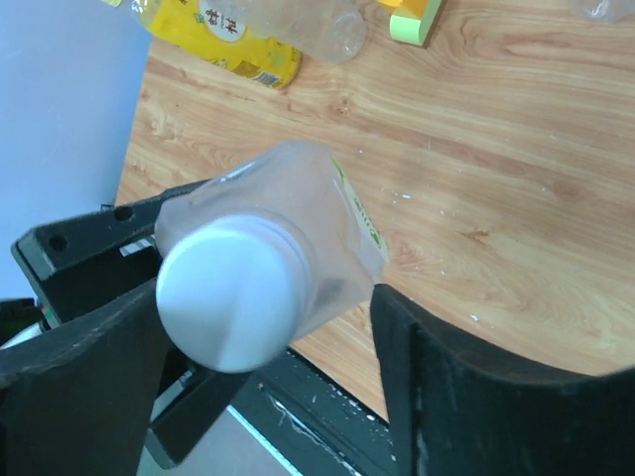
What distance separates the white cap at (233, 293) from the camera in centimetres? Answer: 10.5 centimeters
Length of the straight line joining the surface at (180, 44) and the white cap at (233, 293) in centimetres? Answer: 36.4 centimeters
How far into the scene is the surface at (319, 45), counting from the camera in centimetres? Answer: 41.2 centimeters
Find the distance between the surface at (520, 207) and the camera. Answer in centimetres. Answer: 35.6 centimeters
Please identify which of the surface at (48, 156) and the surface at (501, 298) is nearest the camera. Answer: the surface at (501, 298)
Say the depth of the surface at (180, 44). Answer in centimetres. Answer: 39.0 centimeters
